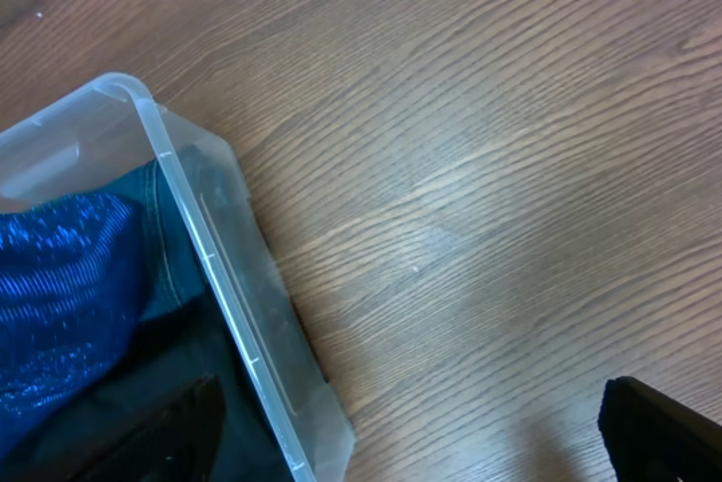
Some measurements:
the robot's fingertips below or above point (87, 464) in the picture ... above
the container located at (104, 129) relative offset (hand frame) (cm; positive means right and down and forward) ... -25.7, -0.6, +28.9
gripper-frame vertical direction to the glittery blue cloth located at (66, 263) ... down
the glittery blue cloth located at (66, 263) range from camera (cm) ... 33.0
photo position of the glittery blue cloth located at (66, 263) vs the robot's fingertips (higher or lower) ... higher
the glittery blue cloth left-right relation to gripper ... left
